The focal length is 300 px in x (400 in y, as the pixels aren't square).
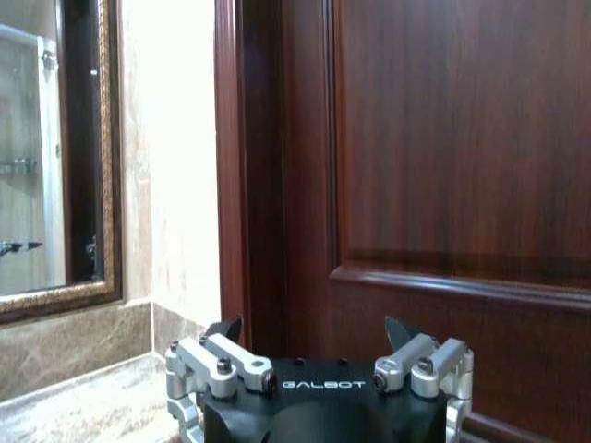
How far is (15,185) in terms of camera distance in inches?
74.84

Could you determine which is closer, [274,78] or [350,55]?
[350,55]

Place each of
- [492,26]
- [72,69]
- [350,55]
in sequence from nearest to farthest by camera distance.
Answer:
[492,26], [350,55], [72,69]

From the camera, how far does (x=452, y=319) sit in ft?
1.373

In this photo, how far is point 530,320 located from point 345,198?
0.289m

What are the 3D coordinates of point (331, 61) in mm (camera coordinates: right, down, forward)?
(58, -225, 548)

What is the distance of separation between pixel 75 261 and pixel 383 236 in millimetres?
1731

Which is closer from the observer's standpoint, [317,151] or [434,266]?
[434,266]

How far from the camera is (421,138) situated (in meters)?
0.441

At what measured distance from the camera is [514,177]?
367mm

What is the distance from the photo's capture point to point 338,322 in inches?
21.80

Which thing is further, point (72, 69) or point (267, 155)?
point (72, 69)

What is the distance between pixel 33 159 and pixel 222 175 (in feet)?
6.891

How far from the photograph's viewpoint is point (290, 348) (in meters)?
0.634

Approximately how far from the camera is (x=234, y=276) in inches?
23.06

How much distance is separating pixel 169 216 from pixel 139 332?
10.41 inches

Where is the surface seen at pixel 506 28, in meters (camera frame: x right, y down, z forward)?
(0.252, -0.181, 0.367)

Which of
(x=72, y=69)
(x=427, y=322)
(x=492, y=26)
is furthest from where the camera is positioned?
(x=72, y=69)

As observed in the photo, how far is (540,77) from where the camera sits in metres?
0.347

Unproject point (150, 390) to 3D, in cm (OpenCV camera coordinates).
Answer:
(-33.9, 28.1, 68.1)

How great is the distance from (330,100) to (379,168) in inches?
5.53

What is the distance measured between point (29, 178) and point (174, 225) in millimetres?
1844

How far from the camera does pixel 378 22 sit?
0.483m
